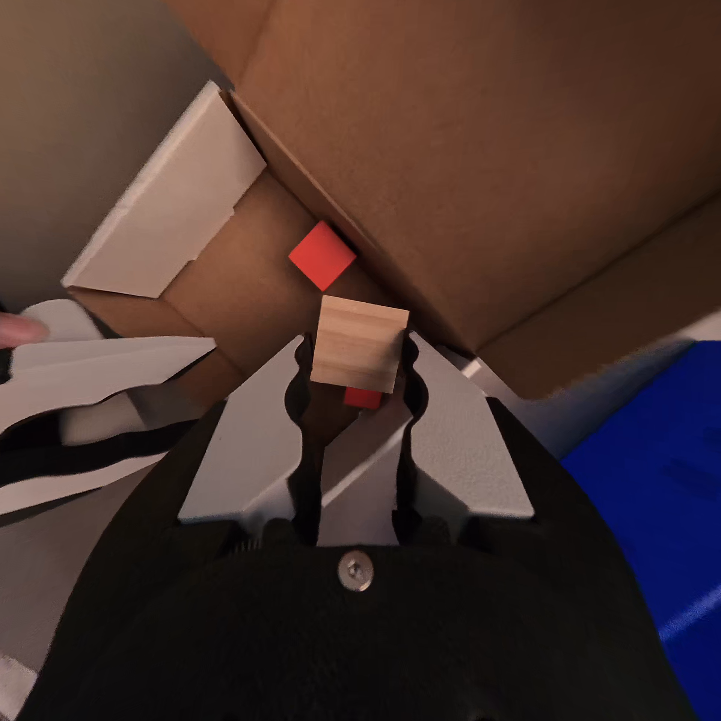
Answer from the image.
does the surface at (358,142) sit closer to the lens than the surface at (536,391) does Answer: no
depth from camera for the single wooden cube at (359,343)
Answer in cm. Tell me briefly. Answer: The depth of the single wooden cube at (359,343) is 13.6 centimeters.
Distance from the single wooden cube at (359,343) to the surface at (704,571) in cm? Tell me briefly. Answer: The distance from the surface at (704,571) to the single wooden cube at (359,343) is 15.6 centimeters.
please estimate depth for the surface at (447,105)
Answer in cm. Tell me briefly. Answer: Relative to the camera, the surface at (447,105) sits at a depth of 10.1 centimeters.
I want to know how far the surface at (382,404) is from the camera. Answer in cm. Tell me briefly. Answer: From the lens, the surface at (382,404) is about 18.0 centimeters away.
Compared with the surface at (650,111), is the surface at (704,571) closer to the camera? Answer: no
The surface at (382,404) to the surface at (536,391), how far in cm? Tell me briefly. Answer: A string stretched from the surface at (382,404) to the surface at (536,391) would measure 9.8 centimeters.
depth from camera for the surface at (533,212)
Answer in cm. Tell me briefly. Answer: In camera coordinates, the surface at (533,212) has a depth of 10.6 centimeters.
